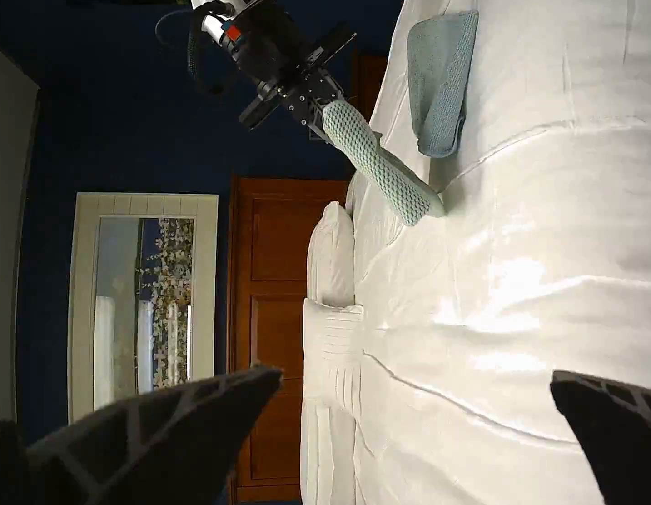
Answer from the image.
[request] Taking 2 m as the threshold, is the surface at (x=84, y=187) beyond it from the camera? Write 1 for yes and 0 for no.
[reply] 1
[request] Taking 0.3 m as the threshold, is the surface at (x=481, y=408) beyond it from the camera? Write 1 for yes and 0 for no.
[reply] 1
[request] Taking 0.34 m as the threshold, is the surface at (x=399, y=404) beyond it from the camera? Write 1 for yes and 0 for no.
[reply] 1
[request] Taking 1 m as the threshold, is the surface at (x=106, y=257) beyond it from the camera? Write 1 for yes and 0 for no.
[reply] 1
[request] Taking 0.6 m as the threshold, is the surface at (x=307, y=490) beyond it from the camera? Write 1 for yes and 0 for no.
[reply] 1
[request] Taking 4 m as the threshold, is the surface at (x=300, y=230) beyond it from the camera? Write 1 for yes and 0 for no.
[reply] 0
